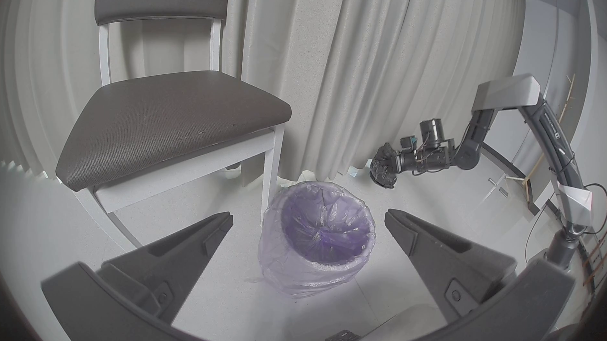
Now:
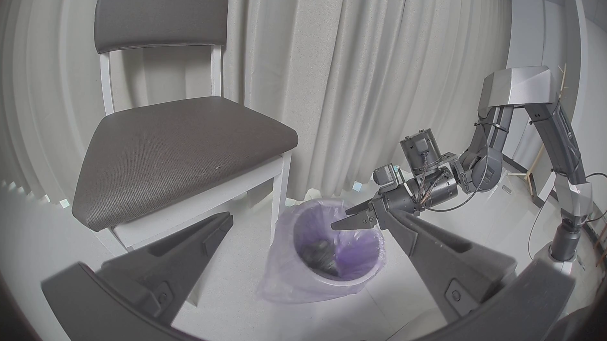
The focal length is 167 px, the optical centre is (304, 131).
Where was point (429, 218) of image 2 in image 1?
[426, 214]
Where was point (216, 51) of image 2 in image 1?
[216, 25]
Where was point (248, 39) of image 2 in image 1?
[248, 12]
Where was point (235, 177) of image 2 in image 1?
[222, 147]
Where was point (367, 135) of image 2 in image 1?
[366, 120]
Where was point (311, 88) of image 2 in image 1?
[311, 66]
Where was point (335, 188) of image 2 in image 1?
[329, 171]
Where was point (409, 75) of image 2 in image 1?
[414, 63]
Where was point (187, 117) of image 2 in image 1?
[180, 87]
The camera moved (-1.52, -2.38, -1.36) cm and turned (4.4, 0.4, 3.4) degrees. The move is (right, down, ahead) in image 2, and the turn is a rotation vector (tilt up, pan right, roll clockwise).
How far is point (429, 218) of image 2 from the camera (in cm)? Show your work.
In image 1: (426, 214)
Lens distortion: too large to triangulate
Depth by eye ≈ 69.8 cm
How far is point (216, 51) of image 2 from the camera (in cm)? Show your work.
In image 1: (216, 25)
Lens distortion: too large to triangulate
Depth by eye ≈ 46.9 cm
